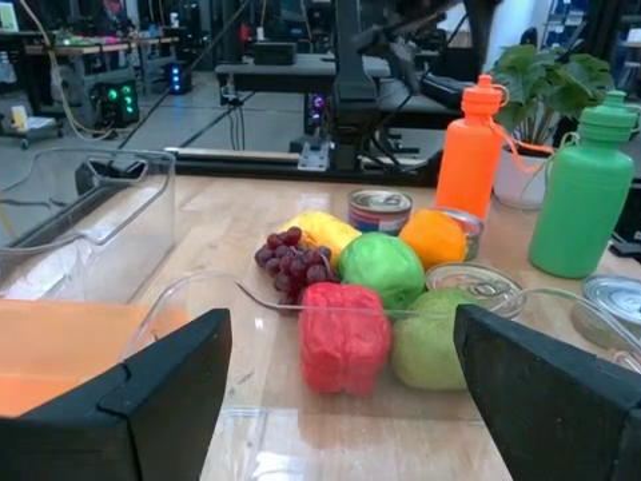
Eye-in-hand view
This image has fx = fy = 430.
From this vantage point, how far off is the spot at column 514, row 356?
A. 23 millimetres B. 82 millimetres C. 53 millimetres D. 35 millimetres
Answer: B. 82 millimetres
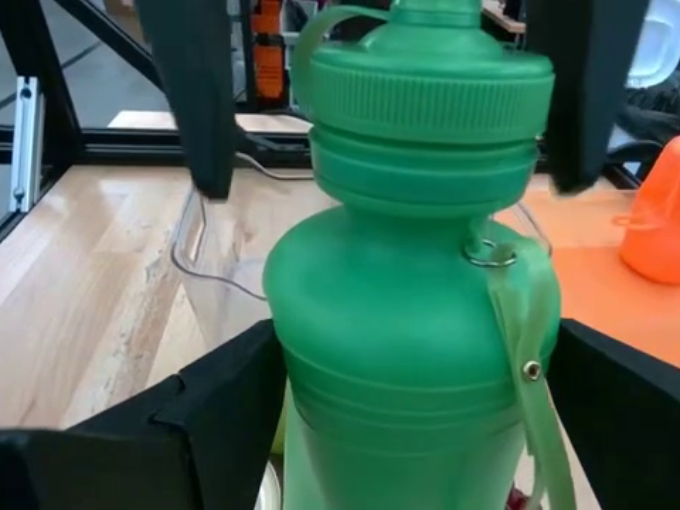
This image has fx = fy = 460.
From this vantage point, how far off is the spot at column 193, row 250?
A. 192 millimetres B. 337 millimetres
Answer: B. 337 millimetres
